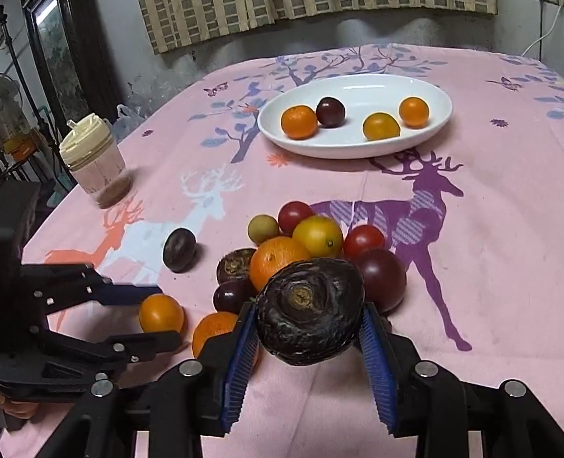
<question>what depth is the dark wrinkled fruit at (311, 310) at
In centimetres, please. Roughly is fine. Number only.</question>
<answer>11</answer>
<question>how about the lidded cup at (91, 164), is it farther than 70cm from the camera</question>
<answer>No</answer>
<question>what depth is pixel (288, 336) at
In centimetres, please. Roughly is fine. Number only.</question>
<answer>11</answer>
